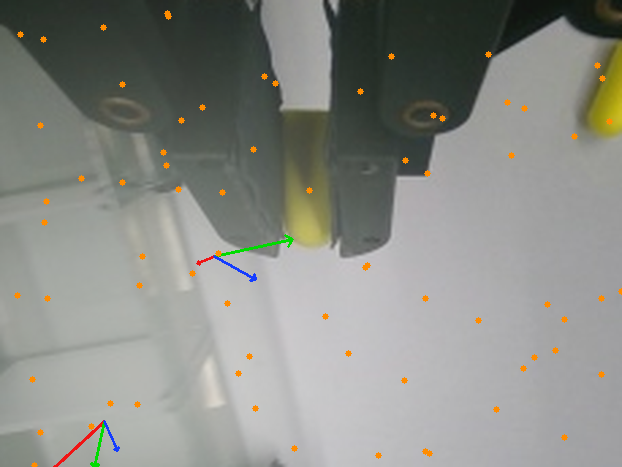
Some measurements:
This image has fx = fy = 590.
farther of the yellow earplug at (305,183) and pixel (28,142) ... pixel (28,142)
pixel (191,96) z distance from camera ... 72 millimetres
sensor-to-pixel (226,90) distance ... 71 millimetres
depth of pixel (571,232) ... 163 millimetres
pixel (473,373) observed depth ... 177 millimetres
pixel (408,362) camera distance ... 177 millimetres
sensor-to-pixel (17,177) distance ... 171 millimetres
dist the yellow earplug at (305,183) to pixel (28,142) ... 108 millimetres
